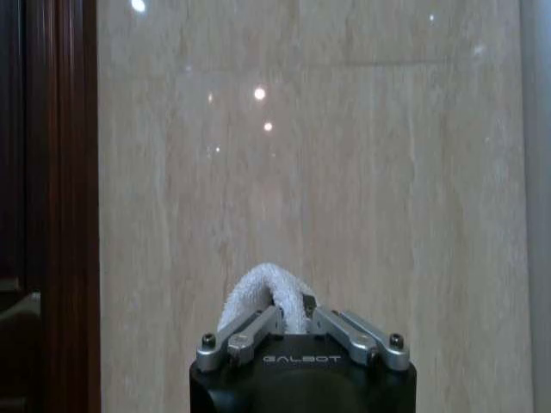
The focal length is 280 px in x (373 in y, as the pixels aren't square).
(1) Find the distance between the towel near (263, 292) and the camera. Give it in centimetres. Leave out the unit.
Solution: 18.7
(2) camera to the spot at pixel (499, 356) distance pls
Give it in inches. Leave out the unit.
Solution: 12.5
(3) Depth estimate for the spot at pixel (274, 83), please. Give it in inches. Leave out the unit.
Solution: 13.3
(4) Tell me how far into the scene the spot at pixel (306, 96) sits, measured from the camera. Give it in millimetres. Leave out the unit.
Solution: 336
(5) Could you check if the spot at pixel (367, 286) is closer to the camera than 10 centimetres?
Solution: No
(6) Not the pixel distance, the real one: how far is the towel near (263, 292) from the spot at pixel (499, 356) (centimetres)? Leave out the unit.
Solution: 30.4
